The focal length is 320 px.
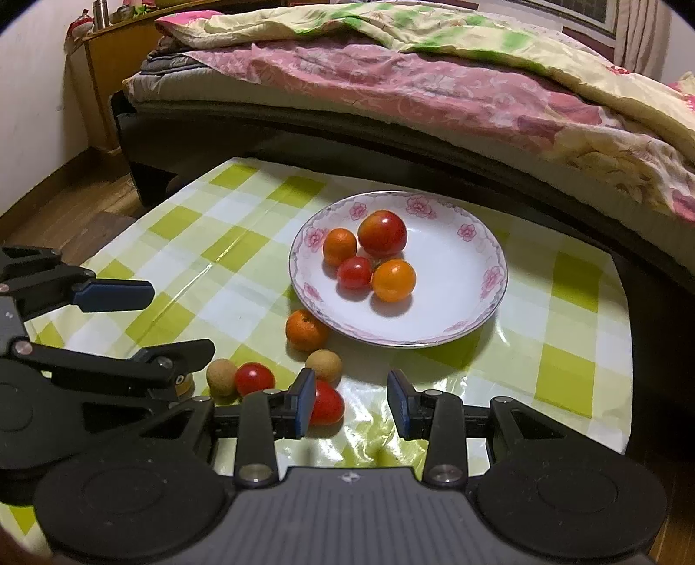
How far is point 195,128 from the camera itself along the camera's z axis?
48.6 centimetres

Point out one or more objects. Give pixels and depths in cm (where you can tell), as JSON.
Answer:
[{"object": "wooden floor", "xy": [65, 204]}, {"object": "wooden cabinet", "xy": [109, 57]}, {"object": "tangerine", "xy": [305, 329], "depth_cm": 22.9}, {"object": "white floral plate", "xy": [469, 304], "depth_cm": 24.7}]

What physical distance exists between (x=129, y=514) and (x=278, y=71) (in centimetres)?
43.6

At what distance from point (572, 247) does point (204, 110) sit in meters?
0.595

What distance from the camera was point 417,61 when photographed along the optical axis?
0.918ft

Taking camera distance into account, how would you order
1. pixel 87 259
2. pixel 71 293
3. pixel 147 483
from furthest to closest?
1. pixel 87 259
2. pixel 71 293
3. pixel 147 483

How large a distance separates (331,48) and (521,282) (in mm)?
349

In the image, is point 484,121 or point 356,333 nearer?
point 356,333

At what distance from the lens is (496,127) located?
23.9cm

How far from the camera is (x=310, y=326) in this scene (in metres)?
0.230

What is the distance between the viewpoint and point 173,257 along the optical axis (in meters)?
0.311

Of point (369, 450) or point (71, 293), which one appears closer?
point (71, 293)

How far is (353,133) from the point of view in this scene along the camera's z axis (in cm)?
35.8

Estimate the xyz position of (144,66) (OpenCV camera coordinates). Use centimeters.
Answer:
(-49.0, -56.2, 49.8)

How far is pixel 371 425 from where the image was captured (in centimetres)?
20.5

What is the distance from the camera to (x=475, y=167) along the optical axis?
30.2cm

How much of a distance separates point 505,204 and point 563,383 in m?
0.188

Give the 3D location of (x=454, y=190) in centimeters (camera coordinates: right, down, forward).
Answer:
(11.4, -12.1, 32.6)
